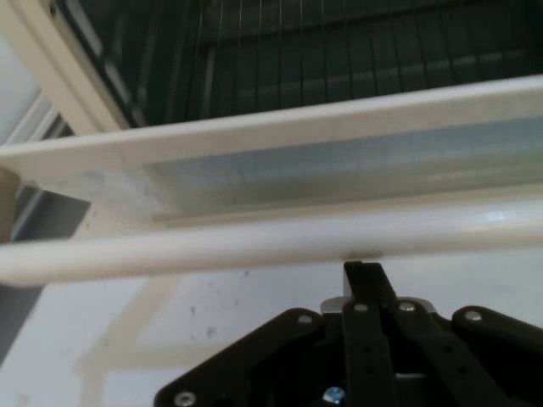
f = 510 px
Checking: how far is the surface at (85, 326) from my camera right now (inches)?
about 18.4 inches
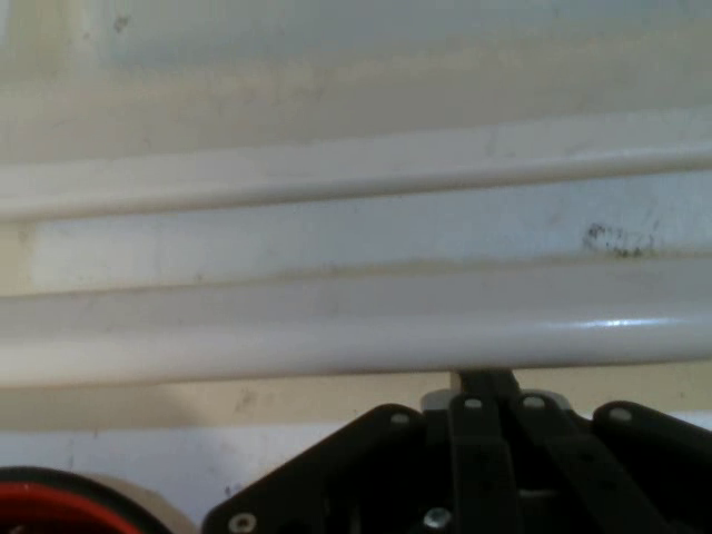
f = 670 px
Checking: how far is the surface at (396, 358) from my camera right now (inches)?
about 5.8 inches
